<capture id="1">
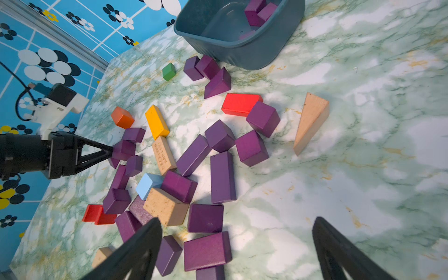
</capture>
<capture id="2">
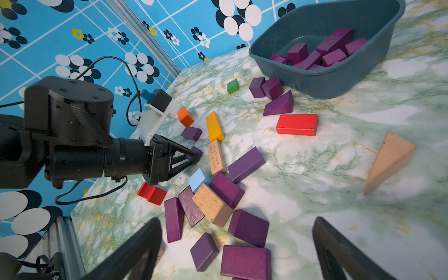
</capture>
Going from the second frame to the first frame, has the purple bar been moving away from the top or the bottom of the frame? The bottom
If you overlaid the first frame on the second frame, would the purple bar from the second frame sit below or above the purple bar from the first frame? Below
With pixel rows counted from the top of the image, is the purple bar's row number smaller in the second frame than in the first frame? No
